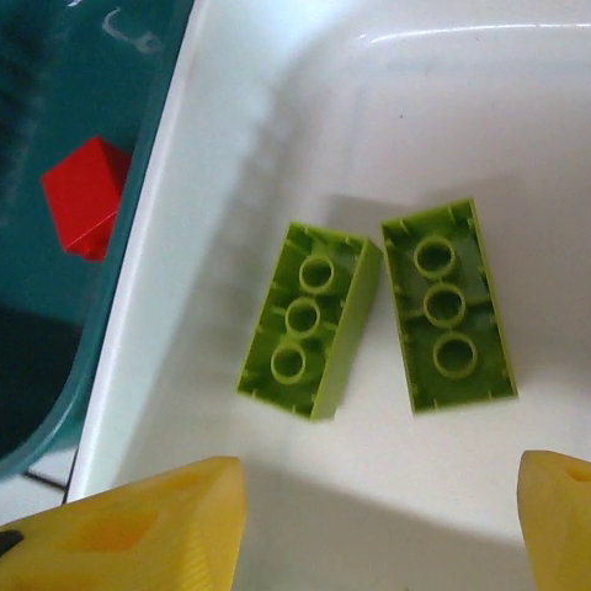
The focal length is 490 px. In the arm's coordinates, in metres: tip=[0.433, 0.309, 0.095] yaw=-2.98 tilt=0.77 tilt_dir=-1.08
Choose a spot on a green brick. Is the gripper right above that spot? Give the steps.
Green brick: pixel (457, 362)
Going straight down, the gripper lands at: (446, 455)
Gap right in the image ≈ 0.009 m
Gap up in the image ≈ 0.029 m
Image right, in the arm's axes = (cos(yaw), sin(yaw)) = (cos(-2.98), sin(-2.98)) = (-0.987, -0.161)
Image up, in the arm's axes = (-sin(yaw), cos(yaw)) = (0.161, -0.987)
Move = gap right × image right + gap up × image up = 0.009 × (-0.987, -0.161) + 0.029 × (0.161, -0.987) = (-0.004, -0.030) m
New position = tip + move = (0.433, 0.309) + (-0.004, -0.030) = (0.429, 0.279) m
Length of the move = √((-0.004)² + (-0.030)²) = 0.030 m
Lined up (within 0.02 m)? 0.030 ≥ 0.02, so no
